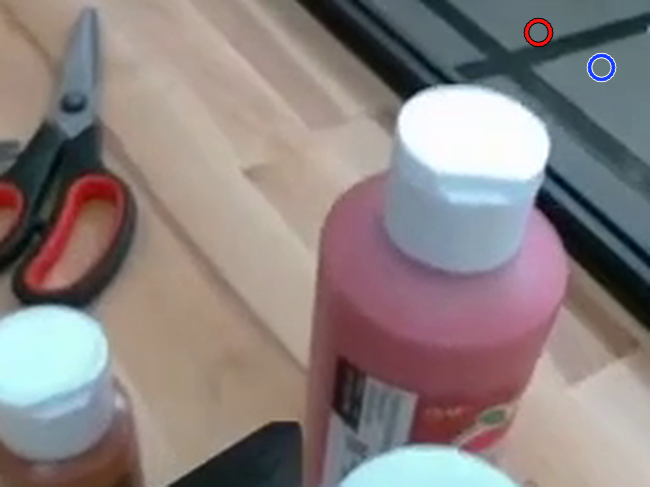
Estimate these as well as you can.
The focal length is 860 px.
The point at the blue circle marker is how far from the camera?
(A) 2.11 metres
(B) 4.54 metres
A
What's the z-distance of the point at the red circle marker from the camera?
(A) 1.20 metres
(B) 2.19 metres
B
